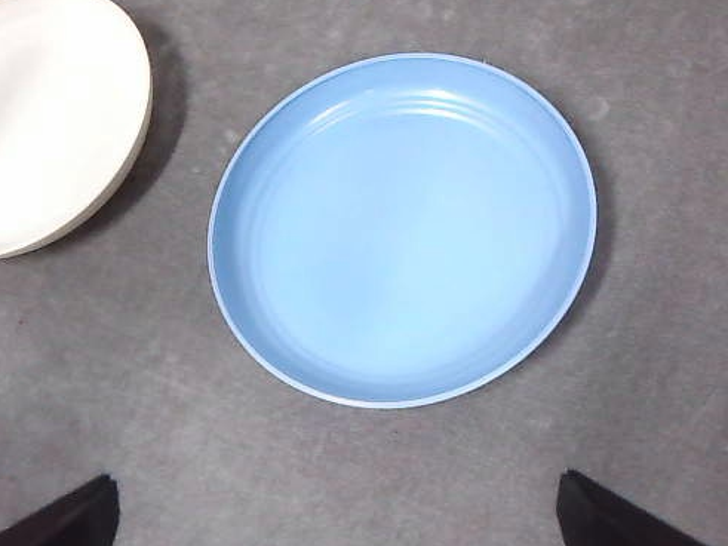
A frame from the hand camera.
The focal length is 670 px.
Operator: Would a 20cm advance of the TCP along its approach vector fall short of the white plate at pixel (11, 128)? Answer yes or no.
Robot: yes
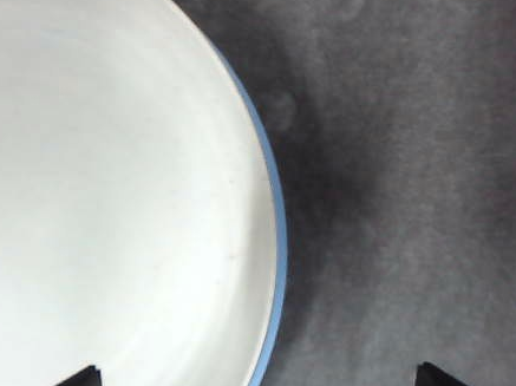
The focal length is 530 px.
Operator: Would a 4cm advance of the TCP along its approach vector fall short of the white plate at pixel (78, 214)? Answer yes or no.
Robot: yes
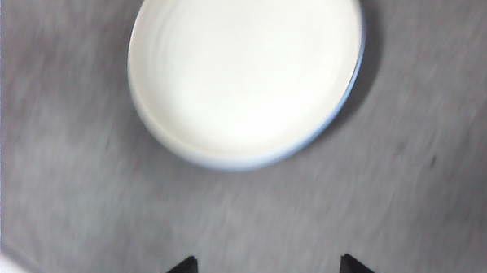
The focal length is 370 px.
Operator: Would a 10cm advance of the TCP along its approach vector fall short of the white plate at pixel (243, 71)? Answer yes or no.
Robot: yes
